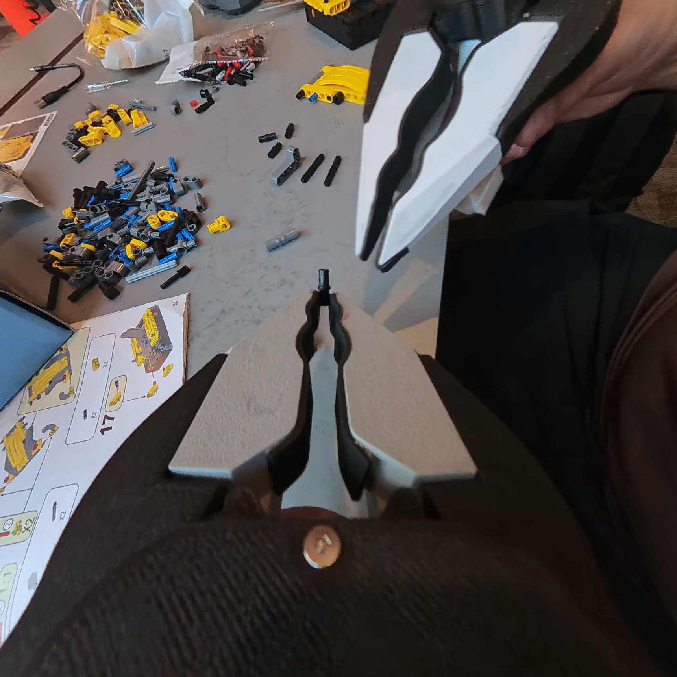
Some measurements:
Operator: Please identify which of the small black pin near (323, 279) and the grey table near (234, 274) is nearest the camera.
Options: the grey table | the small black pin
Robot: the small black pin
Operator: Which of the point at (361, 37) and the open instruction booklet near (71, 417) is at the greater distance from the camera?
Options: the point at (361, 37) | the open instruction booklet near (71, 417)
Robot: the point at (361, 37)
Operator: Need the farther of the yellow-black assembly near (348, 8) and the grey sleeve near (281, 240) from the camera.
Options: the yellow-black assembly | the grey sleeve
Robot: the yellow-black assembly
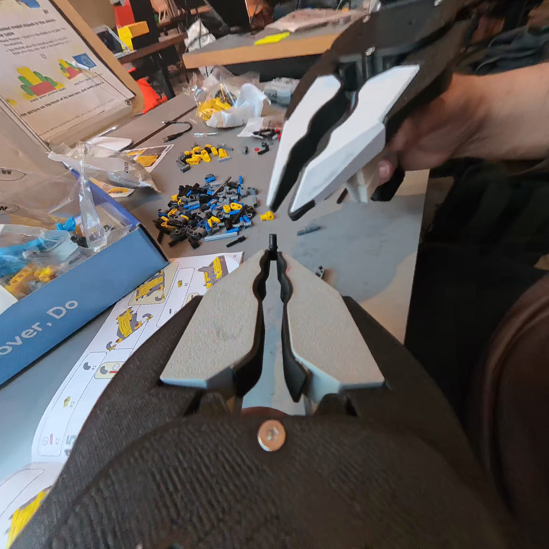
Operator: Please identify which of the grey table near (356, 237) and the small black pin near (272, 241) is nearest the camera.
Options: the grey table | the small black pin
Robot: the small black pin
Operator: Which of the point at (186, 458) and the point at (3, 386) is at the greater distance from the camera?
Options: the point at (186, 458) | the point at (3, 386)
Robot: the point at (3, 386)
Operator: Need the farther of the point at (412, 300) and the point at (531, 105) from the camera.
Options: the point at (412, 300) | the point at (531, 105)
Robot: the point at (412, 300)
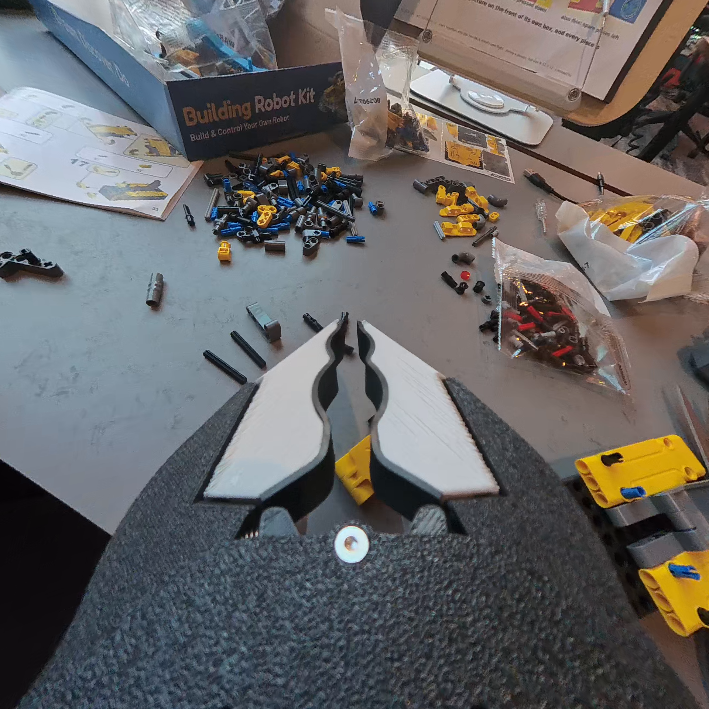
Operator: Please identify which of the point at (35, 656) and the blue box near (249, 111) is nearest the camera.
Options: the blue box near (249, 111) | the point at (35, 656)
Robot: the point at (35, 656)
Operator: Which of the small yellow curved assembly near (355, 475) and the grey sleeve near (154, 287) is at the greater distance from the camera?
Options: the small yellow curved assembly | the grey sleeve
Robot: the grey sleeve
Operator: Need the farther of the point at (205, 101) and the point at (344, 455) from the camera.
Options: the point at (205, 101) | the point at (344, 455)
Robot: the point at (205, 101)
